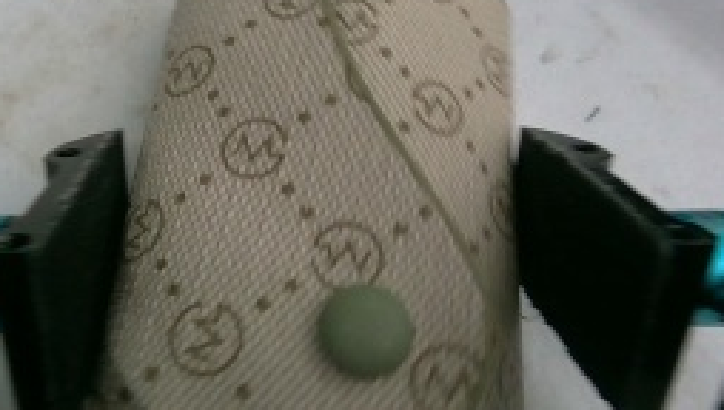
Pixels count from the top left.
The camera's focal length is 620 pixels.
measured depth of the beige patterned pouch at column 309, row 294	2.9 inches
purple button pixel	No purple button visible
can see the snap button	1
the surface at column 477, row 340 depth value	3.1 inches
